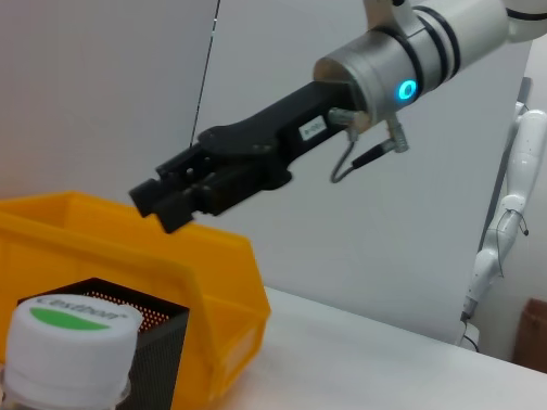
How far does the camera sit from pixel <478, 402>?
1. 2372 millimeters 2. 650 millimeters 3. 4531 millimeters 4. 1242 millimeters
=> 2
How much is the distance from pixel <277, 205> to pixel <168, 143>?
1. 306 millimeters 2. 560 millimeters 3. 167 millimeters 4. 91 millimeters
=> 3
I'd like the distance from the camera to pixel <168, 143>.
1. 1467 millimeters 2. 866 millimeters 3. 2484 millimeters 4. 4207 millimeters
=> 2
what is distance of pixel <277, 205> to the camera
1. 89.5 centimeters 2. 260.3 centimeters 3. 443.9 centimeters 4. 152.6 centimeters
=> 1
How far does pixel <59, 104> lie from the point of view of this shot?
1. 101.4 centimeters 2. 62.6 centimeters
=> 2
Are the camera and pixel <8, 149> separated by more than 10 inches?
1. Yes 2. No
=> 1
